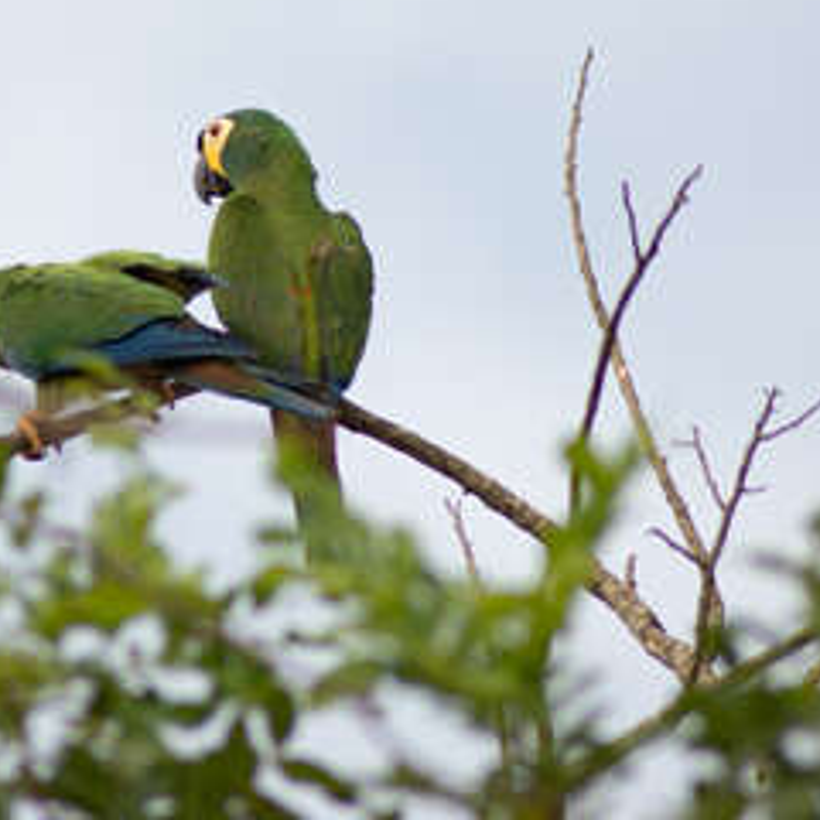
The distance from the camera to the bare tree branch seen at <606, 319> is 1.98 metres.
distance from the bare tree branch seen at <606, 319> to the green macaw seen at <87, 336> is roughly 0.65 metres
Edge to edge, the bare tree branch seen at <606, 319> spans 0.01 metres.
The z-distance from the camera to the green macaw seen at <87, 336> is 2.49 metres.
